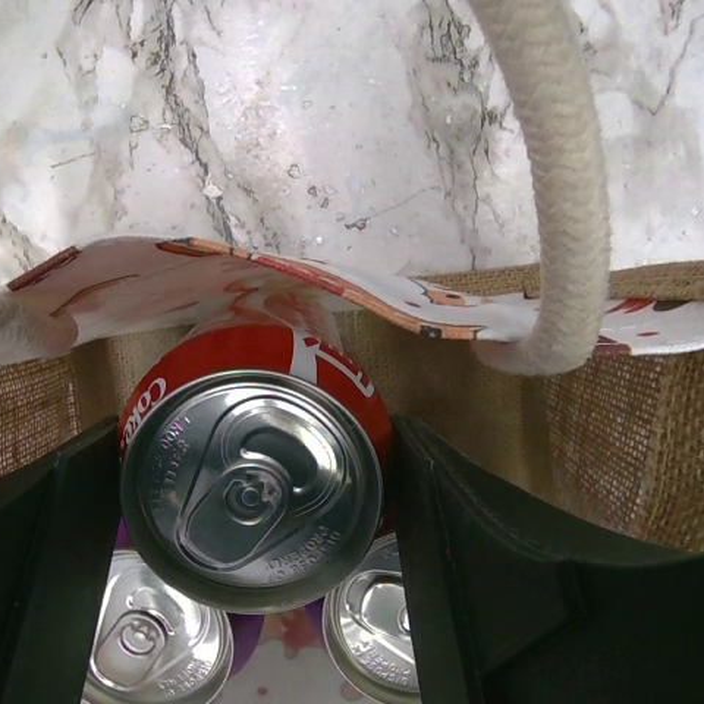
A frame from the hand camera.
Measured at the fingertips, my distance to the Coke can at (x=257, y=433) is 3.4cm.
